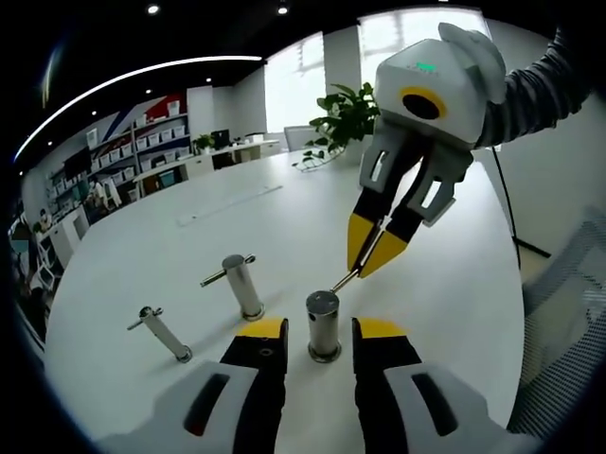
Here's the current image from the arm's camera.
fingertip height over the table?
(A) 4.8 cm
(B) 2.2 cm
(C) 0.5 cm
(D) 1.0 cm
A

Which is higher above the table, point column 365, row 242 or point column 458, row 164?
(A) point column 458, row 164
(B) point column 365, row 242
A

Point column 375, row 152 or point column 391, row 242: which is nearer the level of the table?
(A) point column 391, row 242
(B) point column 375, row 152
A

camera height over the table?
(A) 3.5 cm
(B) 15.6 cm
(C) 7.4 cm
B

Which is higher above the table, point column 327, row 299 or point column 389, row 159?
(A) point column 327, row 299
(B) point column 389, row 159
B

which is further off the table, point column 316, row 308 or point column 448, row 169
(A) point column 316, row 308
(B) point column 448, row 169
B

